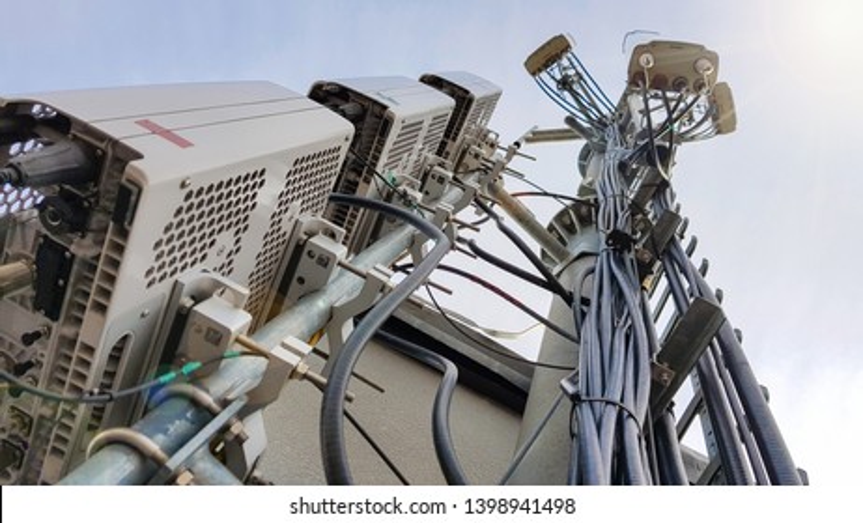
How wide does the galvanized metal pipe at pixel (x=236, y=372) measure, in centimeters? 6.0 cm
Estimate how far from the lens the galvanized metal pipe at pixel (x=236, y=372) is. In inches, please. 69.8 in
